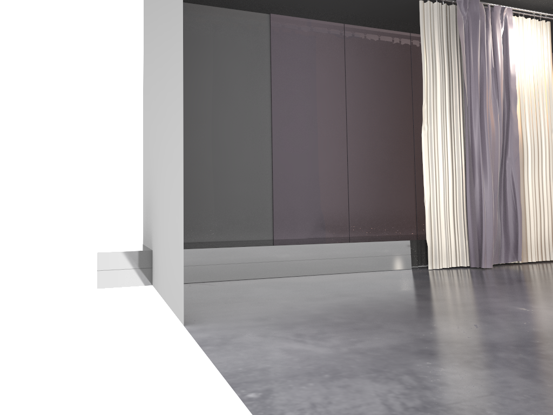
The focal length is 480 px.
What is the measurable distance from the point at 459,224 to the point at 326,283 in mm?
1878

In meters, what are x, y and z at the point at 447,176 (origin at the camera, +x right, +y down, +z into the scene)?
(1.81, -0.07, 5.06)

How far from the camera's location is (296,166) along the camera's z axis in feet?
18.8

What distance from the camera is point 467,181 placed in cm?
502

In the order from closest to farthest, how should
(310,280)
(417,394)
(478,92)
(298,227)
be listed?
(417,394)
(310,280)
(478,92)
(298,227)

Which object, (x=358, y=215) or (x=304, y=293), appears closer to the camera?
(x=304, y=293)

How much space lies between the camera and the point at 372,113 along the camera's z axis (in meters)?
6.15

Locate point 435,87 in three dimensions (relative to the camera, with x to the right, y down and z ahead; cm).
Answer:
(169, -102, 508)

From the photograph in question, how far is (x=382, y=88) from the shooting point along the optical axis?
6.22 meters

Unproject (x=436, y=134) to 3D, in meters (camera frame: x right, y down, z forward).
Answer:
(1.68, -0.52, 5.05)

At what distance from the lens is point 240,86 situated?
5.58 m

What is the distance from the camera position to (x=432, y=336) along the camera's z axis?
2.26 meters

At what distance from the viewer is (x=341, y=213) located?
590 centimetres

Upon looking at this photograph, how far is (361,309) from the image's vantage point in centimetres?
294

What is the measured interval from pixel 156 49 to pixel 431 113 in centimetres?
286

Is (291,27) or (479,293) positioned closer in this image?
(479,293)

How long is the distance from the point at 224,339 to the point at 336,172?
12.7 ft

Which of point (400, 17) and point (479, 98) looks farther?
point (400, 17)

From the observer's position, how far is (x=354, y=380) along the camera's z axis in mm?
1691

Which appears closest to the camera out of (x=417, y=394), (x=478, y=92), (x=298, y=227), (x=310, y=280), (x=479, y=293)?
(x=417, y=394)

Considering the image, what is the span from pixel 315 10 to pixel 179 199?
12.4 feet

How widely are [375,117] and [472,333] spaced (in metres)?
4.16

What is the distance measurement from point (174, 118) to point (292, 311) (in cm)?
139
